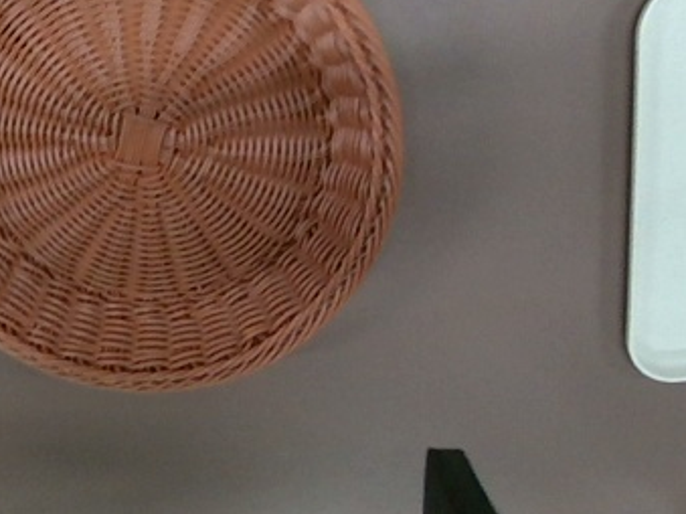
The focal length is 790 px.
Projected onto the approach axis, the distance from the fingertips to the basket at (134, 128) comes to 31.3 centimetres.
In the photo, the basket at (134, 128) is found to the left of the gripper.
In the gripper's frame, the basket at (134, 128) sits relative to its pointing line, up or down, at 4.9 centimetres up.
